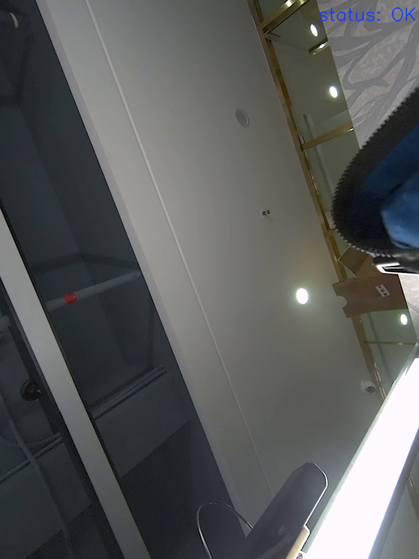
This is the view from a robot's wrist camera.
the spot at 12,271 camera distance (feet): 3.9
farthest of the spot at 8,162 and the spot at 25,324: spot at 8,162
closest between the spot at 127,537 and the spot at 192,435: spot at 127,537
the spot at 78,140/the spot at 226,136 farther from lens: spot at 226,136
